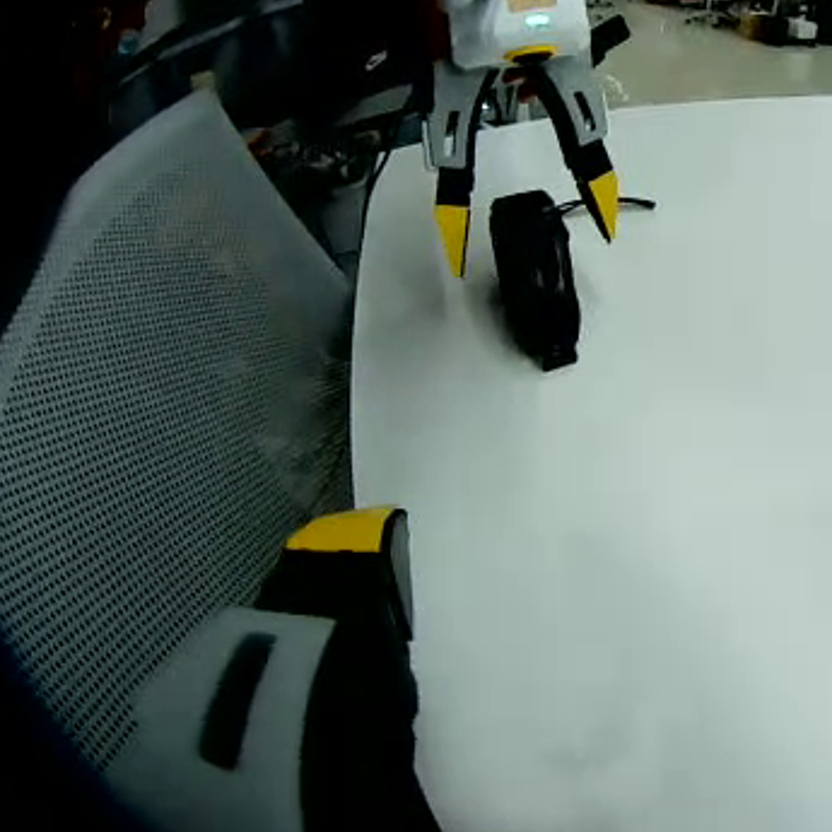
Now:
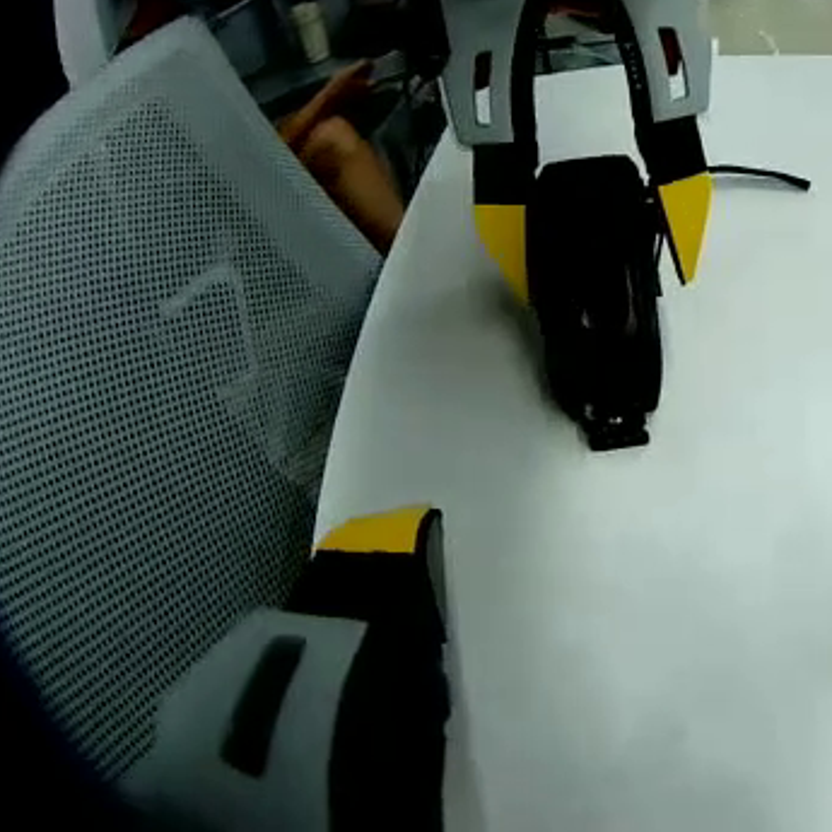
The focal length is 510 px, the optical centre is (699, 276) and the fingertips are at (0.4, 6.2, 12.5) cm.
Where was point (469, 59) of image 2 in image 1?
[445, 115]
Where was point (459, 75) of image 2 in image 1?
[437, 126]
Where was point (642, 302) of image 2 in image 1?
[567, 270]
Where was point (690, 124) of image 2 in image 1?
[600, 143]
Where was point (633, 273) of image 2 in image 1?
[560, 245]
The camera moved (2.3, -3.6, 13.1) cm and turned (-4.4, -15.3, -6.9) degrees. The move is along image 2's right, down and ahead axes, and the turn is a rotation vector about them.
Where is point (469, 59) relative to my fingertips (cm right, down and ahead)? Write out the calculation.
In image 1: (445, 115)
Lens distortion: noticeable, but triangulation still works here
Without the rotation = (445, 115) rotated by (4.4, 15.3, 6.9) degrees = (615, 66)
Disparity in x = 615 - 469 = 146 px
Pixels from centre = 615 - 699 = -84 px
Depth = (focal length * move right - pixels from centre * move ahead) / disparity = (510 * 2.3 - (-84) * 13.1) / 146 = (1173 - (-1100.4)) / 146 = 2273.4 / 146 = 15.6 cm
Right of the camera ≈ -8.2 cm
Down from the camera ≈ -7.7 cm
From the fingertips = (right, down, depth) - fingertips = (-8.2, -7.7, 15.6) - (0.4, 6.2, 12.5) = (-8.6, -13.9, 3.1) cm
Between the fingers? no
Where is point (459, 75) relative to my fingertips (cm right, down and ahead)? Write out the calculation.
In image 1: (437, 126)
Lens distortion: noticeable, but triangulation still works here
Without the rotation = (437, 126) rotated by (4.4, 15.3, 6.9) degrees = (607, 77)
Disparity in x = 607 - 459 = 148 px
Pixels from centre = 607 - 699 = -92 px
Depth = (focal length * move right - pixels from centre * move ahead) / disparity = (510 * 2.3 - (-92) * 13.1) / 148 = (1173 - (-1205.2)) / 148 = 2378.2 / 148 = 16.1 cm
Right of the camera ≈ -8.8 cm
Down from the camera ≈ -7.3 cm
From the fingertips = (right, down, depth) - fingertips = (-8.8, -7.3, 16.1) - (0.4, 6.2, 12.5) = (-9.2, -13.5, 3.6) cm
Between the fingers? no
